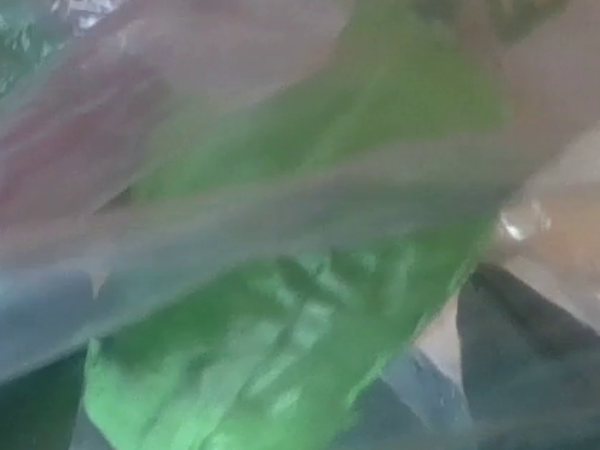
How far from the camera would you say pixel (250, 305) is? In meters, please. No need to be exact. -> ~0.10 m
Between pixel (590, 29) and pixel (137, 98), how far is it? In meters, please. No need to be exact. -> ~0.05 m
Less than 0.2 m between the lens and pixel (443, 12)? Reply YES or NO. -> YES
i need the depth for pixel (137, 98)
In meters, please. No need to be exact. -> ~0.10 m
